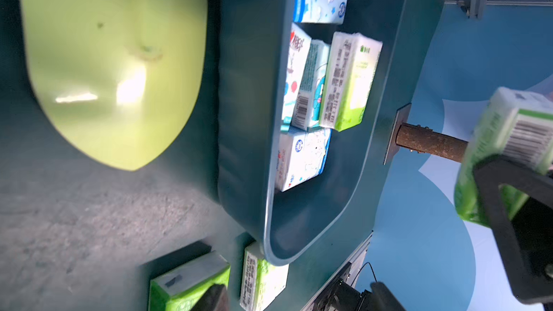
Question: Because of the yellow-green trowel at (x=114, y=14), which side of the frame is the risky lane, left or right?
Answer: Left.

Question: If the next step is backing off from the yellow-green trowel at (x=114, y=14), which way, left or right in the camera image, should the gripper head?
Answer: Right.

